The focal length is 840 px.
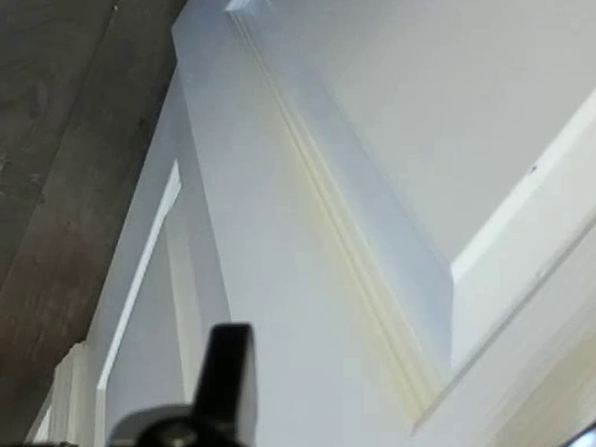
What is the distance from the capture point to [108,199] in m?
1.128

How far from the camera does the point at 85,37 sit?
1.034 m

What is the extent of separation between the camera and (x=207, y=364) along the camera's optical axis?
0.450ft

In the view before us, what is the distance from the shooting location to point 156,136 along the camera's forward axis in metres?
1.069

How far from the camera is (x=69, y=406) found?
1.089 meters

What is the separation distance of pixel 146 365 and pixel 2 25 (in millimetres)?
491

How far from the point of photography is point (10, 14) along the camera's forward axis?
3.314 ft

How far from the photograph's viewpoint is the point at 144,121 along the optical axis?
109.3 centimetres

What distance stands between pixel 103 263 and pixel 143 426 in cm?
107.8

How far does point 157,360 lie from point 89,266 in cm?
48.4

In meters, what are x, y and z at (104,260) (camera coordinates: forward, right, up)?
(1.167, -0.266, -0.052)

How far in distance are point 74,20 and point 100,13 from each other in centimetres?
3.1

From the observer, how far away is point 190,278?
0.696 metres

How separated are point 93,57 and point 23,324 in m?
0.394

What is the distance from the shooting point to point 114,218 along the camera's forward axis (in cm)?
114.3

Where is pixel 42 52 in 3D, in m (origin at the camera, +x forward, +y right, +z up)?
(1.034, -0.304, 0.204)

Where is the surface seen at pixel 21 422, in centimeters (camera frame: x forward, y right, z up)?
(125.3, -41.2, -29.8)

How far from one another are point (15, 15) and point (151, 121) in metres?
0.199
